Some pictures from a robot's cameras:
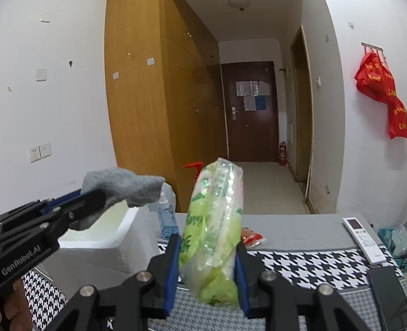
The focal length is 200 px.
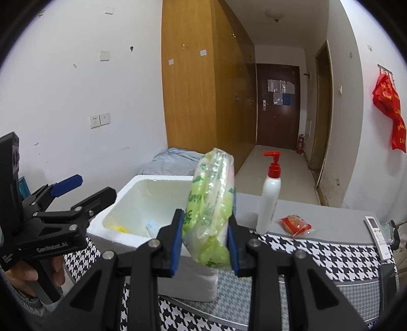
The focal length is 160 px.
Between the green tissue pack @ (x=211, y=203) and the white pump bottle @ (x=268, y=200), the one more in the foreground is the green tissue pack.
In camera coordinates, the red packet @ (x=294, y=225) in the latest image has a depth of 33cm.
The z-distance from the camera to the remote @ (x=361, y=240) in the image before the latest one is 32cm.
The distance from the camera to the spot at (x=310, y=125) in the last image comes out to 238cm.
